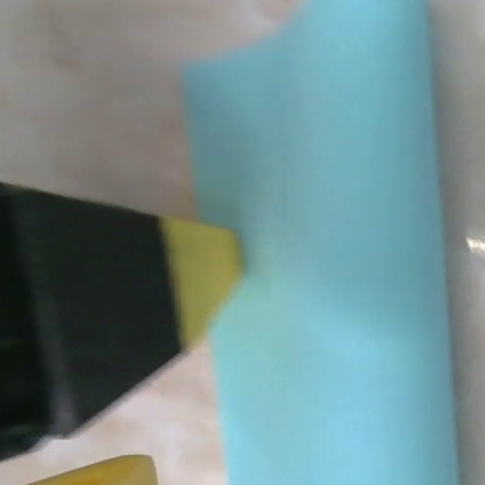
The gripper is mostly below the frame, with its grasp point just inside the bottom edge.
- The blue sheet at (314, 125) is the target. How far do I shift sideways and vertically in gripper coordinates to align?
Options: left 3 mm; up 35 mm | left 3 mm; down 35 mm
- left 3 mm; up 35 mm
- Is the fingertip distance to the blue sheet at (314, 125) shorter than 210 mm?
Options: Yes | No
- Yes
